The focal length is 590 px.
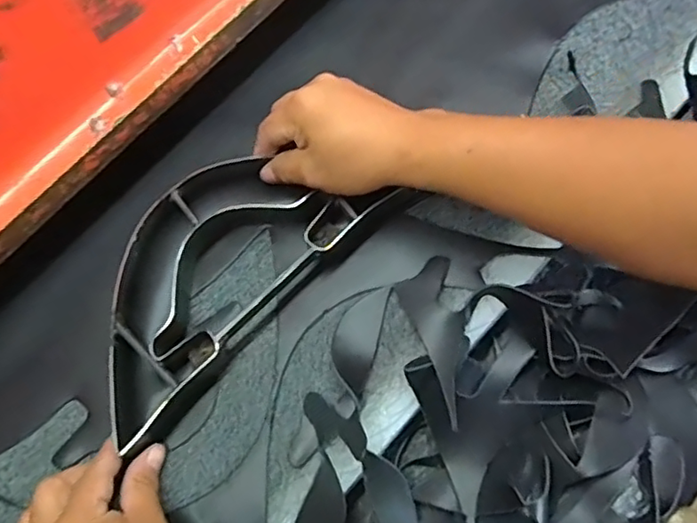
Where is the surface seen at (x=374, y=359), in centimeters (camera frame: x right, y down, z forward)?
(1.8, 6.7, 40.6)

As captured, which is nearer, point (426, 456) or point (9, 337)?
point (426, 456)

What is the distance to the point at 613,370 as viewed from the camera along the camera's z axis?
393mm

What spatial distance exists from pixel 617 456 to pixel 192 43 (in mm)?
405

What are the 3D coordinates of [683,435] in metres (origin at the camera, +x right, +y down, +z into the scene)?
(0.218, 0.113, 0.387)

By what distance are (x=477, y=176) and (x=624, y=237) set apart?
0.089 meters

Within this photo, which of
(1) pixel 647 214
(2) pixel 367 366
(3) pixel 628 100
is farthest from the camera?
(3) pixel 628 100

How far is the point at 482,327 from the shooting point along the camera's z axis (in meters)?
0.409

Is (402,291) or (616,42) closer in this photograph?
(402,291)

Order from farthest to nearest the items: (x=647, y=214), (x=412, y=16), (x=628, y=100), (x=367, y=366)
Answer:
(x=412, y=16) > (x=628, y=100) > (x=367, y=366) > (x=647, y=214)

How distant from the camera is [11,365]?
1.584 feet

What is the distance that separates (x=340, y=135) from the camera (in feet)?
1.215

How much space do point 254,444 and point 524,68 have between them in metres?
0.353

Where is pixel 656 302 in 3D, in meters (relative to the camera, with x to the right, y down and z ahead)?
(0.218, 0.029, 0.419)

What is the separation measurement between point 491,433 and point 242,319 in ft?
0.605

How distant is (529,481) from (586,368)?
0.084 m

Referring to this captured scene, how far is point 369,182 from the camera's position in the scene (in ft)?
1.245

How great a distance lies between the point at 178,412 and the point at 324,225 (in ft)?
0.535

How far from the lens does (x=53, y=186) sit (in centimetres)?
40.2

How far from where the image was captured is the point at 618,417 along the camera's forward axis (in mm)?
392

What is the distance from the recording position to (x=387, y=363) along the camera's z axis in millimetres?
407

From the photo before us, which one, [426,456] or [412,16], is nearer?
[426,456]

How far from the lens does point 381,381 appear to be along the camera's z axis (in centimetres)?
40.3
